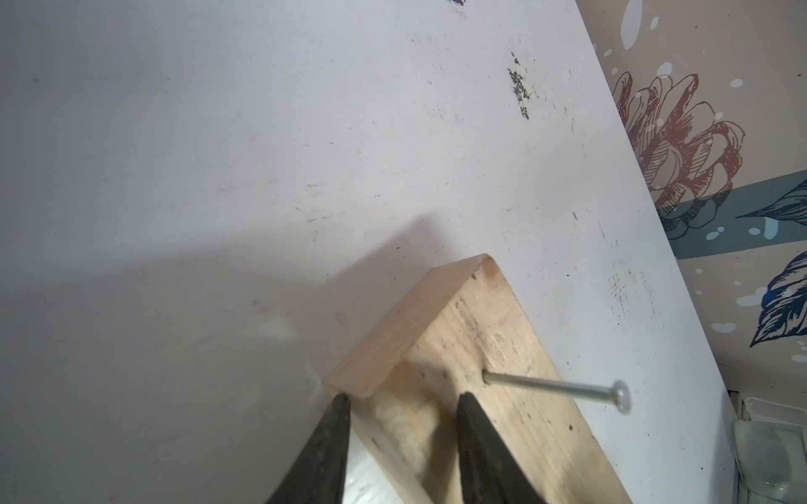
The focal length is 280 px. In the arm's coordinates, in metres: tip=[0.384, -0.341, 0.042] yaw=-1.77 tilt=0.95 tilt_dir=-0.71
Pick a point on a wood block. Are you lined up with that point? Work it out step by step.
Wood block: pixel (458, 329)
Spot straight below the gripper: (401, 406)
Offset right in the image ≈ 0.019 m
Offset up in the image ≈ 0.023 m
Image right, in the arm's axes = (cos(yaw), sin(yaw)) = (cos(-1.77), sin(-1.77)) = (-0.198, -0.980)
Image up, in the arm's axes = (-sin(yaw), cos(yaw)) = (0.980, -0.198)
Move = offset right × image right + offset up × image up = 0.019 × (-0.198, -0.980) + 0.023 × (0.980, -0.198) = (0.019, -0.023) m
New position = tip + move = (0.384, -0.341) + (0.019, -0.023) = (0.403, -0.364) m
Distance to move = √(0.019² + (-0.023)²) = 0.030 m
Lined up (within 0.02 m)? 0.030 ≥ 0.02, so no
